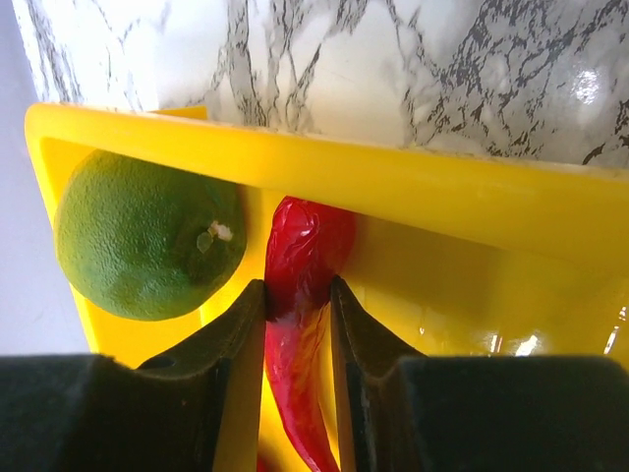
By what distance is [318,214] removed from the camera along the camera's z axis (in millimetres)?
129

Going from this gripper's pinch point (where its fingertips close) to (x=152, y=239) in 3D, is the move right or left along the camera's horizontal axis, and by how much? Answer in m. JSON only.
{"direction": "left", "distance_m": 0.054}

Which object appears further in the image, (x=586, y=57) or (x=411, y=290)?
(x=411, y=290)

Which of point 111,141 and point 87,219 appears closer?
point 111,141

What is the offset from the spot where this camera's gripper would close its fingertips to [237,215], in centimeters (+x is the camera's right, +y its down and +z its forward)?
(-2.8, -2.9, 1.8)

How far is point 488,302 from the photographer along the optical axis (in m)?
0.123

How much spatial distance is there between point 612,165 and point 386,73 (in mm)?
67

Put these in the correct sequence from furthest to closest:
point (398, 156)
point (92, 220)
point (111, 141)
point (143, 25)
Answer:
1. point (143, 25)
2. point (92, 220)
3. point (111, 141)
4. point (398, 156)

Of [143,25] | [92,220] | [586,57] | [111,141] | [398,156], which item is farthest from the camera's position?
[143,25]

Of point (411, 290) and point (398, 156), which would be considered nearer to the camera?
point (398, 156)

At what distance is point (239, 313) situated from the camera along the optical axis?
107mm

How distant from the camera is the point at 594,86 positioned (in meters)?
0.092

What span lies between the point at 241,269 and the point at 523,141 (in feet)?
0.448

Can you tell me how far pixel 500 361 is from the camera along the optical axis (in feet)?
0.109

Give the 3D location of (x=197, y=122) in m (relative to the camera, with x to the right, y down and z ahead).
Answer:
(-0.031, -0.029, 0.098)

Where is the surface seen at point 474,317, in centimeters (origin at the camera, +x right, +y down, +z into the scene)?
(5.2, 2.6, 12.8)

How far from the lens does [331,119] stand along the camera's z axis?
0.139 m

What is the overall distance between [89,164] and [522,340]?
0.160 meters

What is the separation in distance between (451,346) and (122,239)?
0.404ft

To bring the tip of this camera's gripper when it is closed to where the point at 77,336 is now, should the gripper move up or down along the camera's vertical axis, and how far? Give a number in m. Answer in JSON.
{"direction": "down", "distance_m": 0.078}

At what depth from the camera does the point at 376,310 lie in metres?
0.152

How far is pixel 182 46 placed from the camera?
0.564 ft

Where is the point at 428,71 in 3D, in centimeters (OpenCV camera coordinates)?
(3.3, -4.9, 11.3)

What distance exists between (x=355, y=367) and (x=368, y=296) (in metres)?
0.086

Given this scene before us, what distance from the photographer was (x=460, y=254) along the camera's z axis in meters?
0.123

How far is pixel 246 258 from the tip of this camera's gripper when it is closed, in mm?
49

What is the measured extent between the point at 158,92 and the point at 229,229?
88mm
